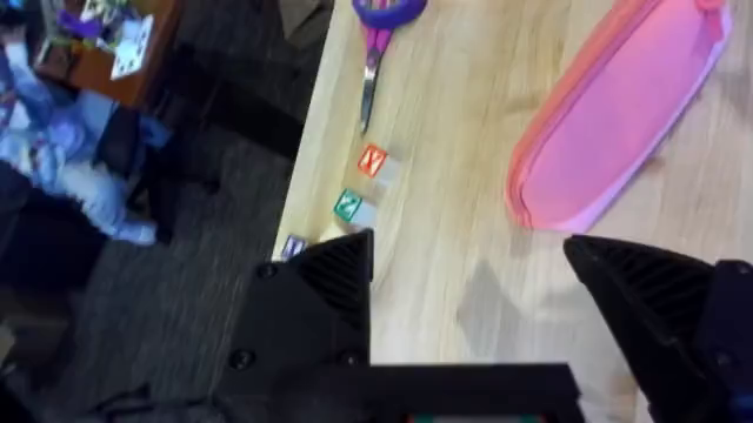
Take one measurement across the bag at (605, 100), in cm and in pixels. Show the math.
Actual size ≈ 8.9 cm
Opposite edges: (566, 72), (659, 139)
Apparent size = √((659 − 566)² + (139 − 72)²) = 115 px
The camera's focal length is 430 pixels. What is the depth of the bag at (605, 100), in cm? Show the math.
Distance = focal length × actual size / apparent size = 430 × 8.9 / 115 = 33.3 cm
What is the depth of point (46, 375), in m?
2.634
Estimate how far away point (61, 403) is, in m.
2.455
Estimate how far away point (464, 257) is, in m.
0.414
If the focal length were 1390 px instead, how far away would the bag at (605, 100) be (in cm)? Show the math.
Distance = focal length × actual size / apparent size = 1390 × 8.9 / 115 = 107.6 cm
